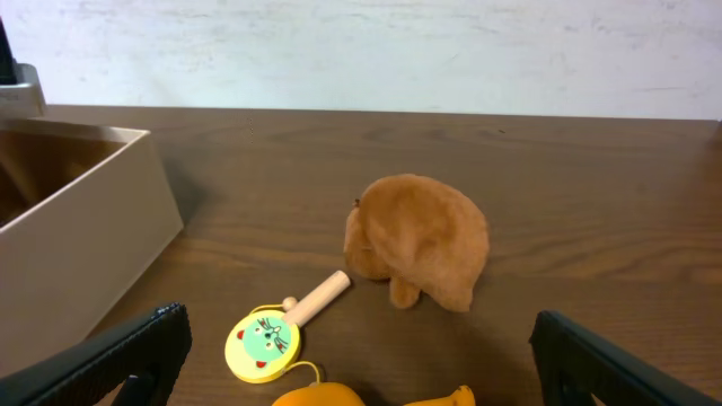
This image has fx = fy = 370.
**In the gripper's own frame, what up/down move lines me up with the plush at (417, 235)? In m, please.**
It's 0.051 m down in the gripper's frame.

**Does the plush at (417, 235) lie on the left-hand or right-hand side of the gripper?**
Should be right.

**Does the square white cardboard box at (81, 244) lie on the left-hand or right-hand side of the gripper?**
Should be left.

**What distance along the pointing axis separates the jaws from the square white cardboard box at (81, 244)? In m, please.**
0.138 m forward.

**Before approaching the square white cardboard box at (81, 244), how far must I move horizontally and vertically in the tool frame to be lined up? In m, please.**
It's 0.188 m left and 0.057 m down.

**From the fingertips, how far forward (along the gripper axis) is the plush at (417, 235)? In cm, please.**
I'd say 14.3 cm.

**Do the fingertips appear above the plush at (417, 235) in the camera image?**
No.

